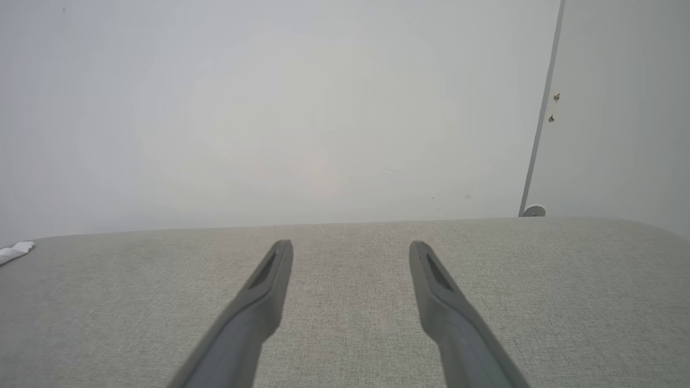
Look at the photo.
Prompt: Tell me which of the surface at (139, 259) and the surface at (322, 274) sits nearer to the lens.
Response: The nearer one is the surface at (322, 274).

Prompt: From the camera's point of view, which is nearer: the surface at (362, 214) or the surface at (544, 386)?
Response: It's the surface at (544, 386).

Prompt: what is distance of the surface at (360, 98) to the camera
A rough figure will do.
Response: About 48cm from the camera.

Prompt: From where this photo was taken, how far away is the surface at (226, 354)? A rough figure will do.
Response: Its depth is about 7cm.

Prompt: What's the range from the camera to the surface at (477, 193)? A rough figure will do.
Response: I'd estimate 53cm.

